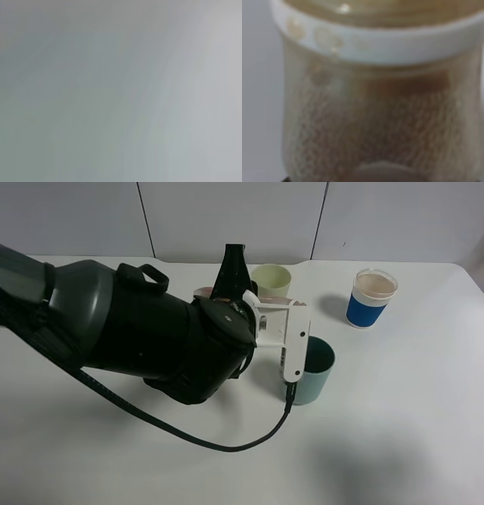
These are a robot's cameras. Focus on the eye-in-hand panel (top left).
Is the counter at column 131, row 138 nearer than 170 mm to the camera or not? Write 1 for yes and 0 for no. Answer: 0
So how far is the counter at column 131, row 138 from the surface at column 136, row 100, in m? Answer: About 0.040 m
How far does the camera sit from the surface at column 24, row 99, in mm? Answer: About 427 mm
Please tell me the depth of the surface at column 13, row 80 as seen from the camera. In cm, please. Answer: About 43.9 cm
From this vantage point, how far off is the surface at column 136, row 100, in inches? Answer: About 17.3 in
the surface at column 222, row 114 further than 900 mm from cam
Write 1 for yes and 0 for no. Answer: 0
